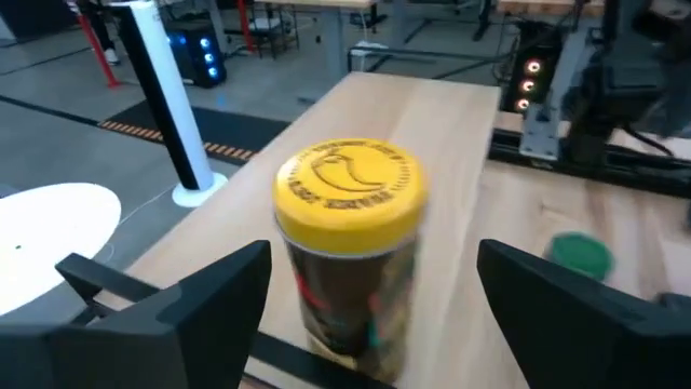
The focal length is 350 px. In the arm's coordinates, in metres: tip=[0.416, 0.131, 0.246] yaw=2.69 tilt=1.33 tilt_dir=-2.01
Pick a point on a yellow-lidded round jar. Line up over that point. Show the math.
Yellow-lidded round jar: pixel (351, 254)
Going straight down, the gripper lands at: (380, 258)
Gap right in the picture ≈ -0.009 m
Gap up in the picture ≈ -0.005 m
Picture right, in the arm's axes = (cos(yaw), sin(yaw)) = (cos(2.69), sin(2.69)) = (-0.900, 0.436)
Picture up, in the arm's axes = (-sin(yaw), cos(yaw)) = (-0.436, -0.900)
Move = gap right × picture right + gap up × picture up = -0.009 × (-0.900, 0.436) + (-0.005) × (-0.436, -0.900) = (0.010, 0.001) m
Goal = tip + move = (0.416, 0.131) + (0.010, 0.001) = (0.426, 0.132) m
Distance to move = √(0.010² + 0.001²) = 0.010 m
Lined up already (within 0.02 m)? 0.010 < 0.02, so yes
